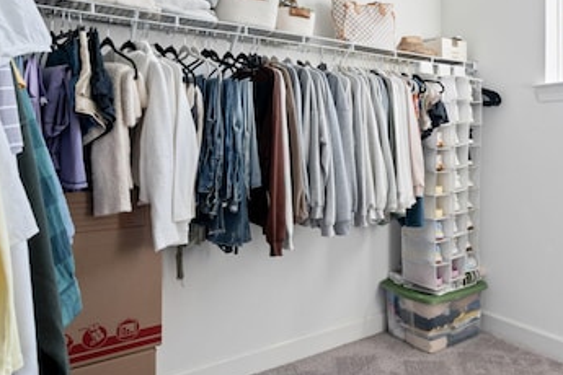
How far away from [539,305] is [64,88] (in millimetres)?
2525

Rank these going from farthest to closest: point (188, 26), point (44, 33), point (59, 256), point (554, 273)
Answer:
1. point (554, 273)
2. point (188, 26)
3. point (59, 256)
4. point (44, 33)

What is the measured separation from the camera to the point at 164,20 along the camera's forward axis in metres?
2.03

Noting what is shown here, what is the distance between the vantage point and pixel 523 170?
103 inches

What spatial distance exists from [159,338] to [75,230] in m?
0.51

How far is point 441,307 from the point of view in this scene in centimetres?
263

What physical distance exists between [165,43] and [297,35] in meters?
0.60

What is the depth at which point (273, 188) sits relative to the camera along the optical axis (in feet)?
6.64

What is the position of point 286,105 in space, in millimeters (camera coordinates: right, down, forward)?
(28, -360, 2075)

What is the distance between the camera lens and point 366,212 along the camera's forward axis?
2.27 meters

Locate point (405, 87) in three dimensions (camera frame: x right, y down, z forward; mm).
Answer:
(641, -518, 2383)

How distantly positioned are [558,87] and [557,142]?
0.98ft

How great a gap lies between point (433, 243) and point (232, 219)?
1.24 meters

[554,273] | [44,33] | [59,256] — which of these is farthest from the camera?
[554,273]

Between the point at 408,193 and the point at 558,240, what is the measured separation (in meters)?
0.90

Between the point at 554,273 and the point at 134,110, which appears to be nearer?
the point at 134,110

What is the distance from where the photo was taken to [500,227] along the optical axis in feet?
9.10

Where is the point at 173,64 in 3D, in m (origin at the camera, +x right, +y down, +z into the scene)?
(-0.40, -0.47, 1.87)

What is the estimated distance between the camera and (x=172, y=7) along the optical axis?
1.99 meters

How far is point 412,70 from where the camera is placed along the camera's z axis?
279 cm

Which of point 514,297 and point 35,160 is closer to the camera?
point 35,160

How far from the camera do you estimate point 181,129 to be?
1.84 meters

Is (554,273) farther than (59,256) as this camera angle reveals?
Yes
